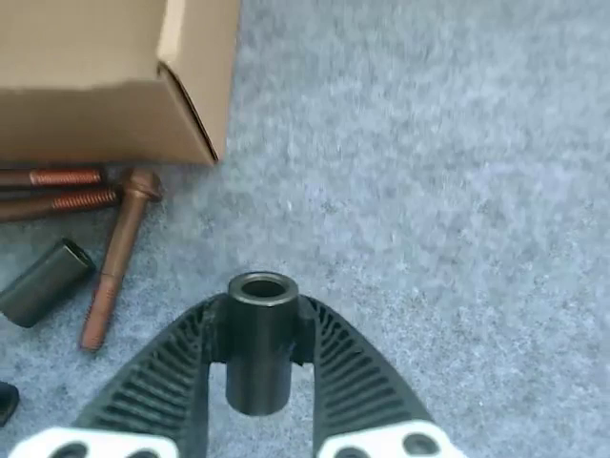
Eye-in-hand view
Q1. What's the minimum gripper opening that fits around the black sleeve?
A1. ~1.9 cm

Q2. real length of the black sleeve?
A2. ~3.8 cm

